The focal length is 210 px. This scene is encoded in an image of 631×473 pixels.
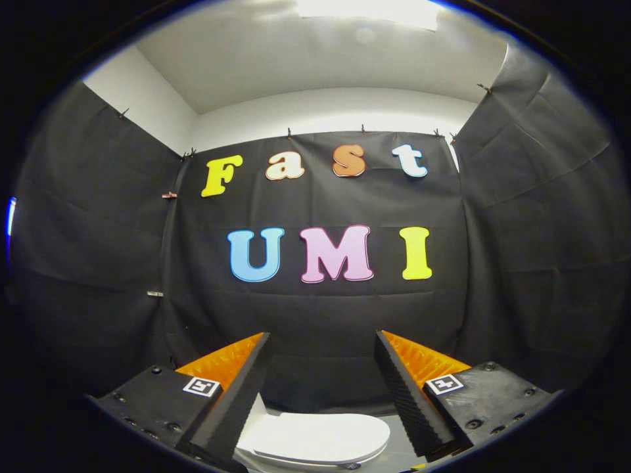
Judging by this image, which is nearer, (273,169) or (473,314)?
(473,314)

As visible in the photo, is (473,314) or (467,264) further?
(467,264)

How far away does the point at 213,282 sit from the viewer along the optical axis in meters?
1.053

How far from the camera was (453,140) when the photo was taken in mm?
1152

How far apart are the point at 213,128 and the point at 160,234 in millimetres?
1441

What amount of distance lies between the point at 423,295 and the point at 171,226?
1.540 meters

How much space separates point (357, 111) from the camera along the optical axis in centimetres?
156.4

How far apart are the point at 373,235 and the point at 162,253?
4.133ft

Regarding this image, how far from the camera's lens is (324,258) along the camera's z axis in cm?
103.9

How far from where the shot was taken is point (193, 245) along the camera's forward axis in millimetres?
1107

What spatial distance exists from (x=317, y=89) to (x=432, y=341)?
2.684 meters

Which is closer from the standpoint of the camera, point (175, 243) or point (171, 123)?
point (175, 243)

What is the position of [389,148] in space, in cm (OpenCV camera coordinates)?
(47.2, -65.8, 120.5)

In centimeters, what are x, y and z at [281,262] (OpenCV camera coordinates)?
(-17.1, 14.9, 105.3)

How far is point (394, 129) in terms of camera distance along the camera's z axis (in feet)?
4.285

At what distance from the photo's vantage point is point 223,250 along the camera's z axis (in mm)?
1099

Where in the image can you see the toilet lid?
(320, 438)

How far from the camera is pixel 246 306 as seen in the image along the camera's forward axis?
101.3 cm
